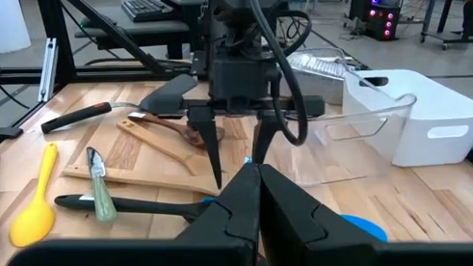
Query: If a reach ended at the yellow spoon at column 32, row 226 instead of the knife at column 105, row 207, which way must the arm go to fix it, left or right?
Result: Right.
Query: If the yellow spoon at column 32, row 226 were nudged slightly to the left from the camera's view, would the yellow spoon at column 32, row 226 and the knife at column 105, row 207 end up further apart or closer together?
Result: Further apart.
